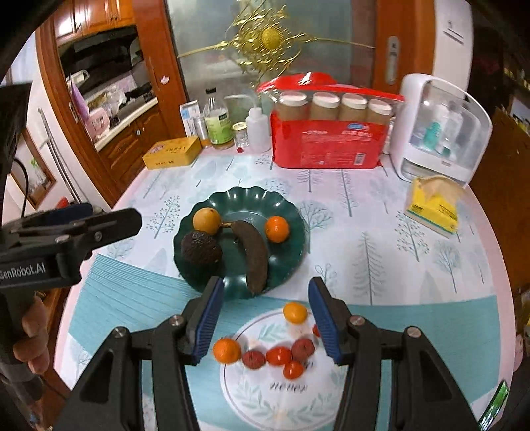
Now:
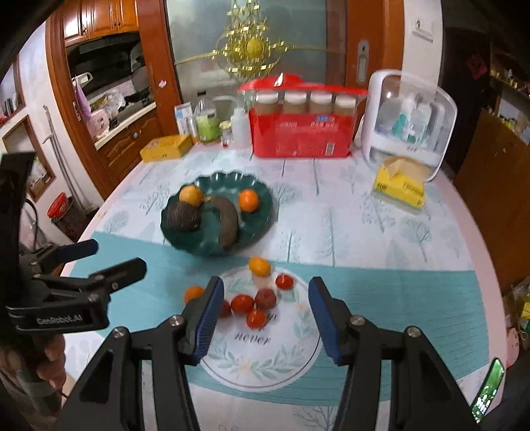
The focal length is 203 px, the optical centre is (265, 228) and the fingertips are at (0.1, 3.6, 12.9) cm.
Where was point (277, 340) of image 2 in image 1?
[314, 388]
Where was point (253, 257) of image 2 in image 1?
[286, 299]
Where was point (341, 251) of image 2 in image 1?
[378, 285]
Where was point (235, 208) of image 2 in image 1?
[261, 238]
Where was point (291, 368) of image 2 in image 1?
[327, 412]
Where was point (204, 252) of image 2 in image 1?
[229, 294]
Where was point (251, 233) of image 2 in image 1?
[283, 272]
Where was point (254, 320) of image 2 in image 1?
[292, 372]
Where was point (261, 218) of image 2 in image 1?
[293, 252]
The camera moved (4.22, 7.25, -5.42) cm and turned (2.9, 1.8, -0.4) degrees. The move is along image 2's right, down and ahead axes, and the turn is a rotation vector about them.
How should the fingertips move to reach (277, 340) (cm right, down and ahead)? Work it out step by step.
In image 1: (314, 388)
Lens distortion: too large to triangulate
Depth by eye ≈ 25.5 cm
Right of the camera ≈ 1.6 cm
Down from the camera ≈ 15.9 cm
Offset = (right, down, depth) − fingertips = (1.6, 15.9, 25.5) − (0.1, 3.6, 12.9) = (1.5, 12.3, 12.6) cm
Between the fingers? no
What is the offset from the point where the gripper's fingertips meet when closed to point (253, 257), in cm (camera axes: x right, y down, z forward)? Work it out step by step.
In image 1: (286, 299)
Lens distortion: small
Without the rotation = (286, 299) rotated by (-2.9, -1.8, 0.4) degrees = (279, 311)
Shift in y = 311 − 257 = 54 px
Pixels from centre = 311 − 228 = 83 px
Depth = (focal length × move down − pixels from centre × move ahead) / shift = (203 × 7.25 − 83 × (-5.42)) / 54 = (1471.75 − (-449.86)) / 54 = 1921.61 / 54 = 35.6 cm
Right of the camera = (x − centre x) × depth / focal length = (253 − 265) × 35.6 / 203 = -2.1 cm
Down from the camera = (y − centre y) × depth / focal length = (257 − 228) × 35.6 / 203 = 5.1 cm
Offset = (right, down, depth) − fingertips = (-2.1, 5.1, 35.6) − (0.1, 3.6, 12.9) = (-2.2, 1.5, 22.7) cm
Between the fingers? no
